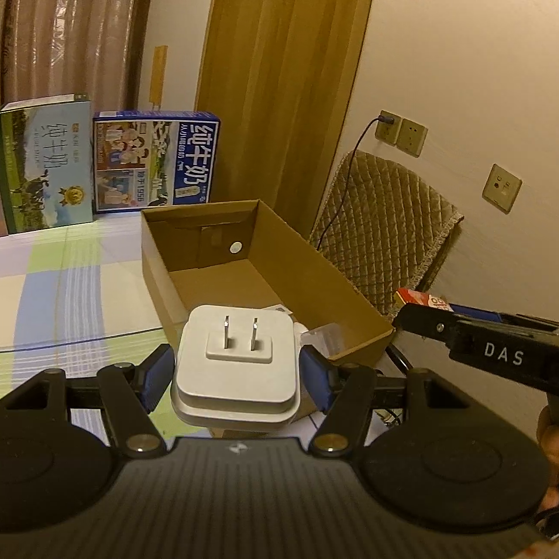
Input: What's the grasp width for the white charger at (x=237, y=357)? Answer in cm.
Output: 5.4 cm
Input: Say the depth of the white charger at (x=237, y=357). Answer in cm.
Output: 13.9 cm
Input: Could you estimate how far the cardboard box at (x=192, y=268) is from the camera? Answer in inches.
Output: 22.6 in
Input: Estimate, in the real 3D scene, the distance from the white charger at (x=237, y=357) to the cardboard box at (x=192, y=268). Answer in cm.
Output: 44.4 cm
